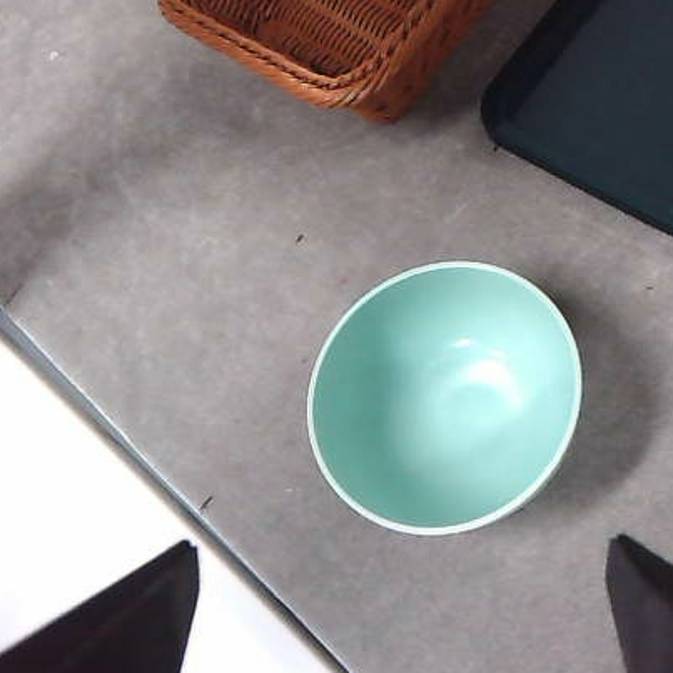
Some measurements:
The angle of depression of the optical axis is 56 deg.
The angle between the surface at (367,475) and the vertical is 25 deg.
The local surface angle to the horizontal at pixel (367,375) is 68 deg.
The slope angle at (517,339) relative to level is 60 deg.
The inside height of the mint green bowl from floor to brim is 50 millimetres.
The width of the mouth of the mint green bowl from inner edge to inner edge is 113 millimetres.
